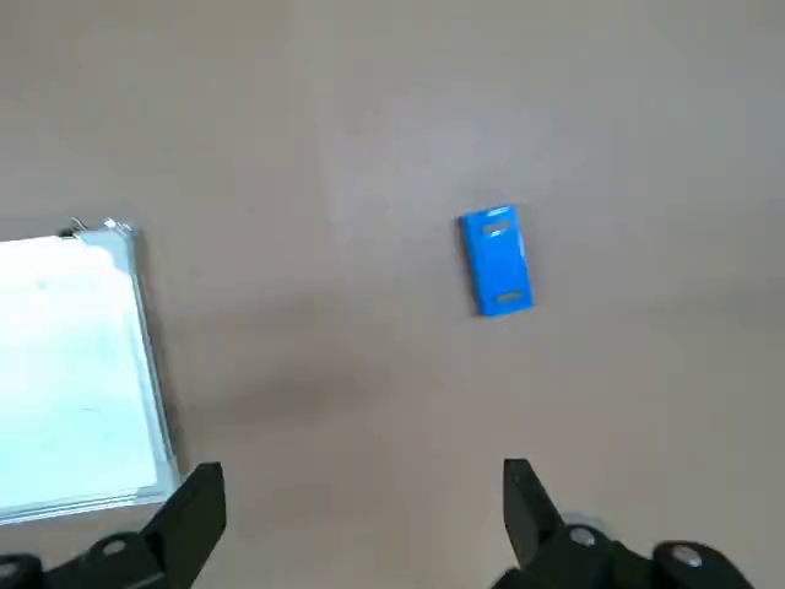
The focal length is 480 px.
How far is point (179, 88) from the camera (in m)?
0.47
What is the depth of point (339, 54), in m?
0.48
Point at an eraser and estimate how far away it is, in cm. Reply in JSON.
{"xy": [496, 260], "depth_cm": 48.2}
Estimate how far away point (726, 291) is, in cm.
53.2
